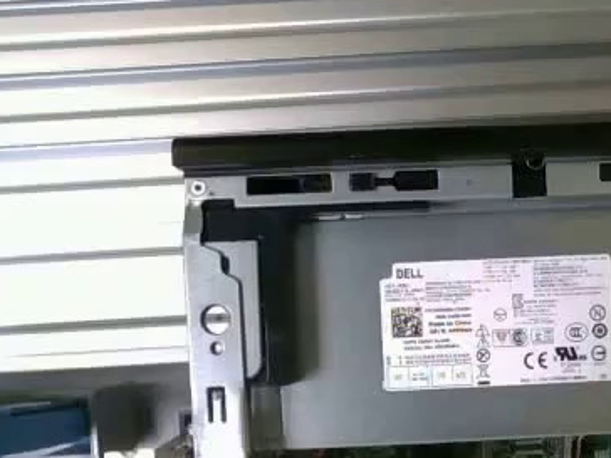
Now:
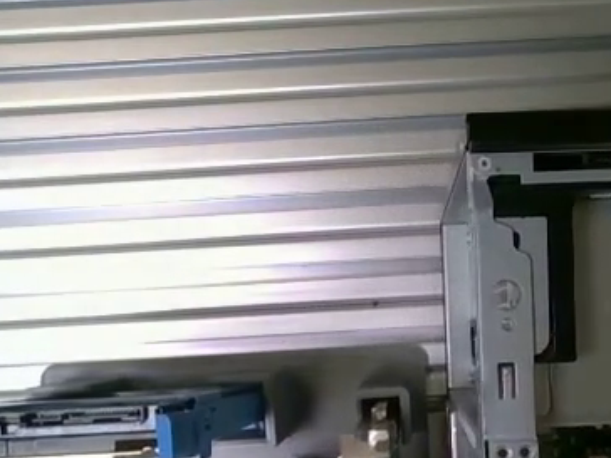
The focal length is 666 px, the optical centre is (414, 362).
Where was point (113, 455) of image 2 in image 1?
out of view
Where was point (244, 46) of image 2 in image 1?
[83, 63]
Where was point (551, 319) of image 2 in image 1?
[263, 343]
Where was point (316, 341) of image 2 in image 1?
[157, 356]
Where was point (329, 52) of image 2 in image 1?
[168, 69]
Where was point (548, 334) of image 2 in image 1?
[259, 358]
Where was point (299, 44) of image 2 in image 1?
[138, 61]
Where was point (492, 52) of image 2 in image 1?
[330, 68]
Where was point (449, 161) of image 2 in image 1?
hidden
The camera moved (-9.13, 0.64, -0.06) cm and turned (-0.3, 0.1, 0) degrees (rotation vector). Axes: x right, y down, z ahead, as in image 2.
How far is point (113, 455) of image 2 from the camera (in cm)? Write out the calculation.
In image 1: out of view, so can't triangulate
Estimated depth ≈ 22.8 cm
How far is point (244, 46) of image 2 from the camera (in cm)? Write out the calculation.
In image 1: (83, 63)
Lens distortion: small
Without the rotation = (83, 63) rotated by (0.3, -0.1, 0) degrees = (81, 59)
Shift in x = 81 - 244 = -163 px
Pixels from centre = 81 - 414 = -333 px
Depth = (focal length × move right - pixels from centre × move ahead) / shift = (666 × (-9.13) - (-333) × (-0.06)) / (-163) = (-6080.58 - 19.98) / (-163) = -6100.56 / (-163) = 37.4 cm
